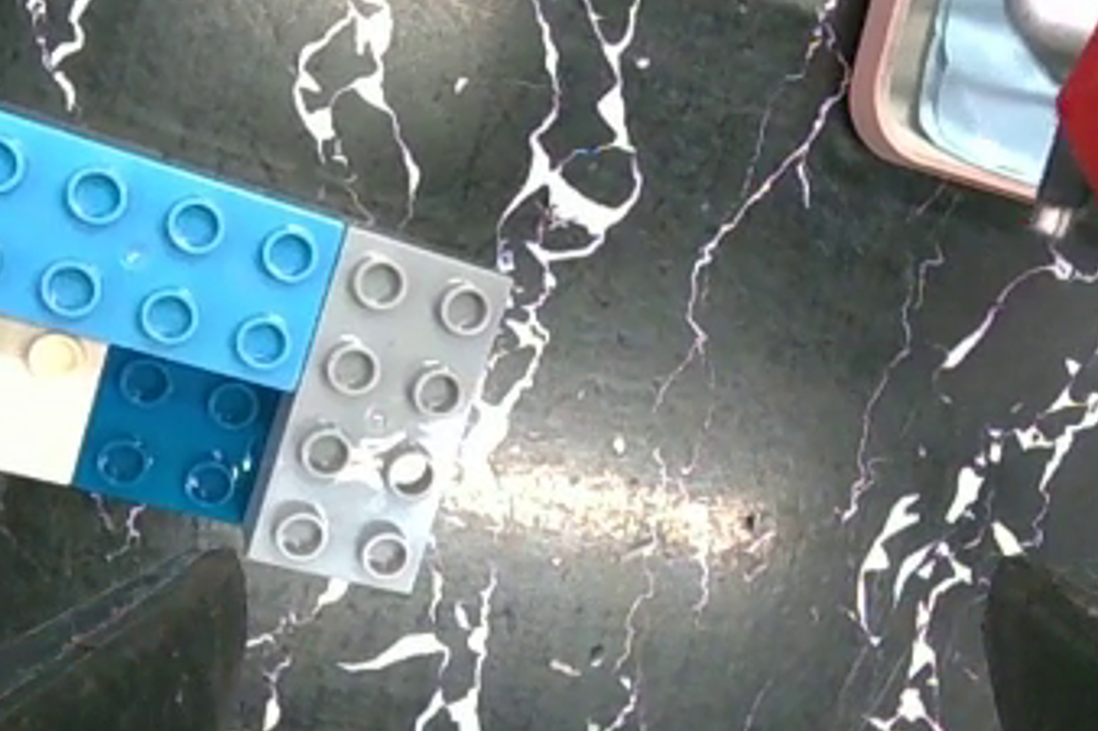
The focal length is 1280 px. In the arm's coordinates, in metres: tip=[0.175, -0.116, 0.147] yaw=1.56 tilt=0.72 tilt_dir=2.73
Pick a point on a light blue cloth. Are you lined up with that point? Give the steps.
Light blue cloth: at (989, 99)
Where the gripper would land if lowered straight down: (448, 427)
Offset right in the image ≈ 0.127 m
Offset up in the image ≈ 0.062 m
Image right, in the arm's axes = (cos(yaw), sin(yaw)) = (cos(1.56), sin(1.56)) = (0.011, 1.000)
Image up, in the arm's axes = (-sin(yaw), cos(yaw)) = (-1.000, 0.011)
Move = offset right × image right + offset up × image up = 0.127 × (0.011, 1.000) + 0.062 × (-1.000, 0.011) = (-0.061, 0.128) m
New position = tip + move = (0.175, -0.116) + (-0.061, 0.128) = (0.114, 0.012) m
Distance to move = √((-0.061)² + 0.128²) = 0.142 m
Lined up (within 0.02 m)? 0.142 ≥ 0.02, so no
